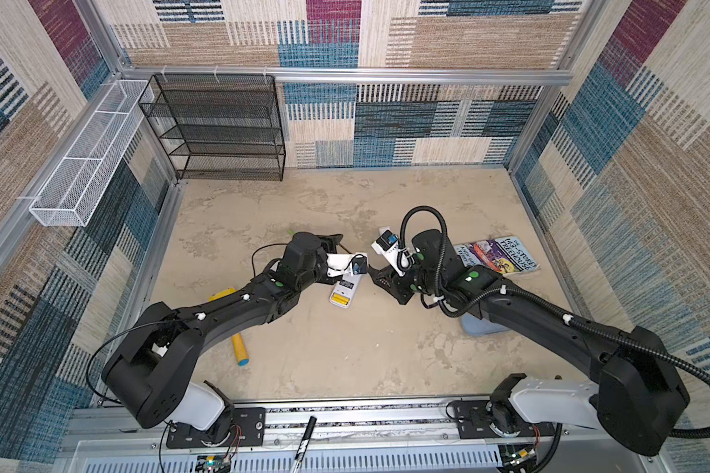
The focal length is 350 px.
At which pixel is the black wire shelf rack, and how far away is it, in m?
(209, 127), 1.130 m
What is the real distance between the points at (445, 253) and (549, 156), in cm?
67.1
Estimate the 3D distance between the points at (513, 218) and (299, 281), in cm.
79.2
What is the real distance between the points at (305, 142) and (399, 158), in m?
0.340
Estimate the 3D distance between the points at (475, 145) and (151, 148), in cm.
107.8
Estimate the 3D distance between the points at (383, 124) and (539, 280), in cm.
63.8
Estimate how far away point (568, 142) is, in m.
0.986
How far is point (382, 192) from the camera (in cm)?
117.4
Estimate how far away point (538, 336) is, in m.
0.516
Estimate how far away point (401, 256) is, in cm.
72.5
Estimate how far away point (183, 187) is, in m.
1.220
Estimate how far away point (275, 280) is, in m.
0.670
